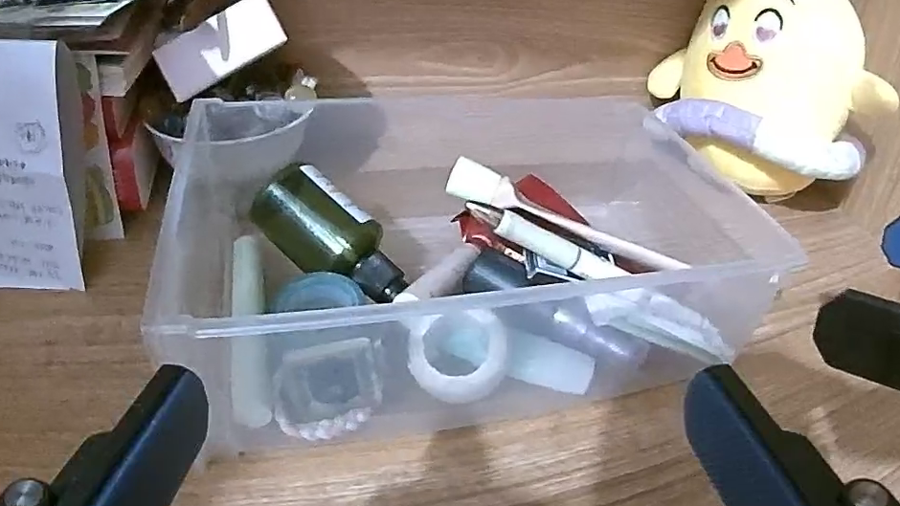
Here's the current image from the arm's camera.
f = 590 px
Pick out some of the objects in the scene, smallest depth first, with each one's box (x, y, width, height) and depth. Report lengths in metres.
1. clear plastic bin: [143, 97, 662, 360], 0.179 m
2. white tube: [230, 233, 43, 196], 0.179 m
3. white tape roll: [408, 309, 101, 96], 0.188 m
4. dark green bottle: [249, 164, 159, 138], 0.256 m
5. white tube: [492, 210, 141, 69], 0.257 m
6. white bowl: [148, 100, 162, 82], 0.297 m

